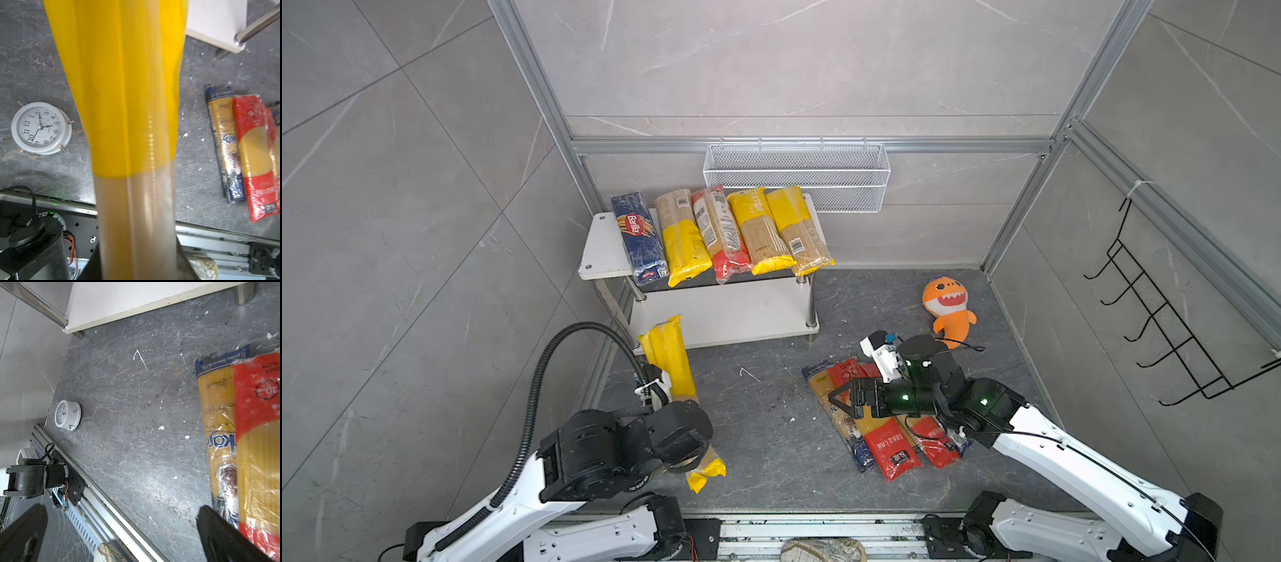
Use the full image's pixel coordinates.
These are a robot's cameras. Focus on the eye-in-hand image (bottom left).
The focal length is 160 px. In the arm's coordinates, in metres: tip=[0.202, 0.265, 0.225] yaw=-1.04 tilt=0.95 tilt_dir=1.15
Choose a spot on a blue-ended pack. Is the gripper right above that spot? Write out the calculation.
Blue-ended pack: pixel (215, 417)
Spot straight below the gripper: (202, 481)
Gap right in the image ≈ 0.036 m
Gap up in the image ≈ 0.088 m
Image right, in the arm's axes = (cos(yaw), sin(yaw)) = (cos(-1.04), sin(-1.04)) = (0.506, -0.862)
Image up, in the arm's axes = (-sin(yaw), cos(yaw)) = (0.862, 0.506)
Move = gap right × image right + gap up × image up = 0.036 × (0.506, -0.862) + 0.088 × (0.862, 0.506) = (0.094, 0.013) m
New position = tip + move = (0.202, 0.265) + (0.094, 0.013) = (0.296, 0.278) m
Length of the move = √(0.094² + 0.013²) = 0.095 m
Lined up (within 0.02 m)? 0.095 ≥ 0.02, so no
